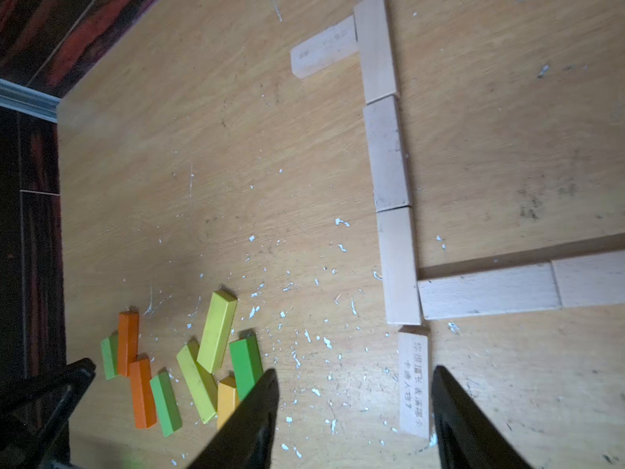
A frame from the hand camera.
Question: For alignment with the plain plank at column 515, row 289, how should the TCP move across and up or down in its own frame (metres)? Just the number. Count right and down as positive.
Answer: [0.113, 0.024]

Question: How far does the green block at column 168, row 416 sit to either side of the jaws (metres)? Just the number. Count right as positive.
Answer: -0.242

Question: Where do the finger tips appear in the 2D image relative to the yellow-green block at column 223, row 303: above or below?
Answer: below

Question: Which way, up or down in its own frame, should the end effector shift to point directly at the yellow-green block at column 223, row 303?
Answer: down

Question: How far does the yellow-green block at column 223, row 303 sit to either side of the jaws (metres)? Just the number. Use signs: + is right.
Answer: -0.147

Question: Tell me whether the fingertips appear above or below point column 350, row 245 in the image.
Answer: below

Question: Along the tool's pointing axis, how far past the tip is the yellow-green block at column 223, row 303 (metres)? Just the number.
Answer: 0.178

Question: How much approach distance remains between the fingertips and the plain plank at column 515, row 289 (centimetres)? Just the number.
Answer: 8.3

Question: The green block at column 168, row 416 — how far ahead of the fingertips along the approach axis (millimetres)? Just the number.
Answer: 149

